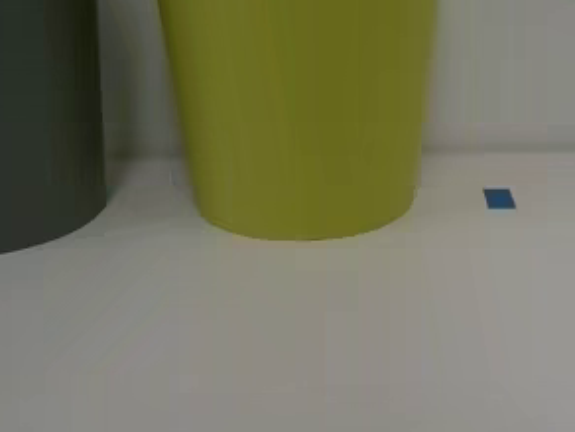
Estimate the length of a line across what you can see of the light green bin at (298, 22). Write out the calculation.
Actual size ≈ 16.5 cm
Edge pixels: (167, 43), (432, 36)
Size in the image = √((432 − 167)² + (43 − 36)²) = 265 px
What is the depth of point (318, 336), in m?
0.393
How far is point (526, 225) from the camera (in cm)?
50.4
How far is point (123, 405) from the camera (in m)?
0.346
